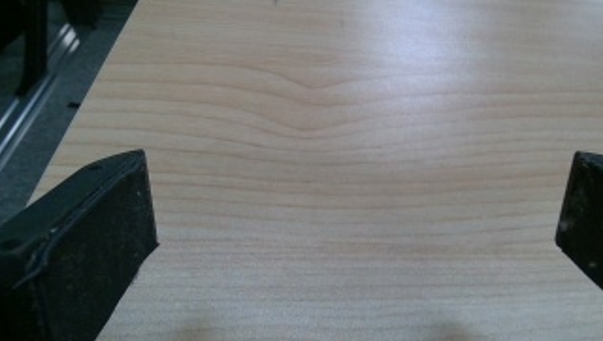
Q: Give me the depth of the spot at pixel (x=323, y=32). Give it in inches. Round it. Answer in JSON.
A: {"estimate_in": 9}
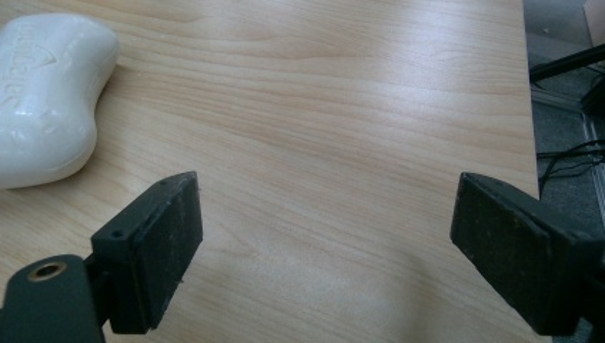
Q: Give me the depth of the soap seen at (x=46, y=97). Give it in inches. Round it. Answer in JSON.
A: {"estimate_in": 4}
